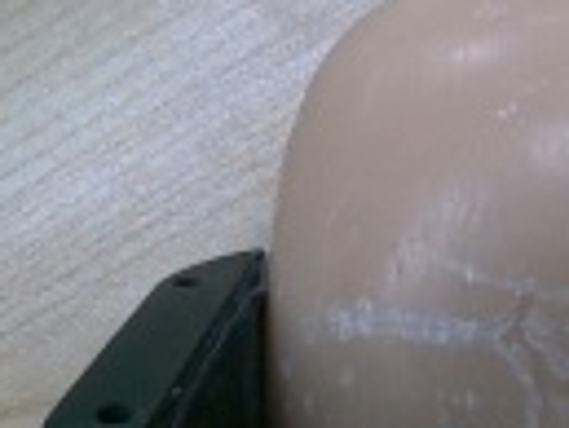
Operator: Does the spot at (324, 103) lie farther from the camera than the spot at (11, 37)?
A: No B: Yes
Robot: A
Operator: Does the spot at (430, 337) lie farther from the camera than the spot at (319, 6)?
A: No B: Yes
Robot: A
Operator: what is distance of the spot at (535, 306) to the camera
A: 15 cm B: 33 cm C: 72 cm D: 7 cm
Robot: D
